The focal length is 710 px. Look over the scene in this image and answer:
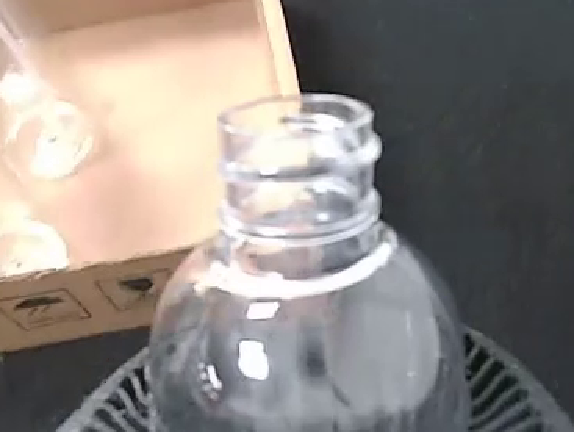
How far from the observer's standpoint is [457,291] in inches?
9.42

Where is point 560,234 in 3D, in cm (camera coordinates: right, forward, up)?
(9.6, 24.5, -0.6)

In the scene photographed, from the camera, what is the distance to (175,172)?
276 millimetres

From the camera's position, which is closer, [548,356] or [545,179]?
[548,356]

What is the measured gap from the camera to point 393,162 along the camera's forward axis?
269mm

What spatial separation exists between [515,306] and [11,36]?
18.7 cm

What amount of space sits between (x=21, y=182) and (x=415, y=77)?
0.527 feet

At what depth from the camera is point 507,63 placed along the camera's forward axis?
28.6 centimetres

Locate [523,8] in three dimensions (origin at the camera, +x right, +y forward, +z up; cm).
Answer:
(10.0, 30.0, 8.7)

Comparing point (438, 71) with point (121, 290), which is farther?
point (438, 71)

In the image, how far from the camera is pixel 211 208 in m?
0.266

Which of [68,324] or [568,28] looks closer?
[68,324]

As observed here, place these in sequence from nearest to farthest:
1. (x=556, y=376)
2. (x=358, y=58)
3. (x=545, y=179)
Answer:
(x=556, y=376) → (x=545, y=179) → (x=358, y=58)

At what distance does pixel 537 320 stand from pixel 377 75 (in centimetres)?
11.9

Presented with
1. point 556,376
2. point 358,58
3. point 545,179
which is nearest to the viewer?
point 556,376

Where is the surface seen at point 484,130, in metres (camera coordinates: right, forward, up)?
(0.076, 0.271, 0.033)

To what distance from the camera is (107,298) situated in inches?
9.00

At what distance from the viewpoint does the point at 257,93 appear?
0.959ft

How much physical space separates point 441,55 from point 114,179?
14.1 cm

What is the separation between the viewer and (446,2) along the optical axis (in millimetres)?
307

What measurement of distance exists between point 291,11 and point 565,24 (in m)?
0.115

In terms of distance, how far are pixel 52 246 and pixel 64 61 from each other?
9.3 centimetres

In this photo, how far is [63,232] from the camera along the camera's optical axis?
268 mm
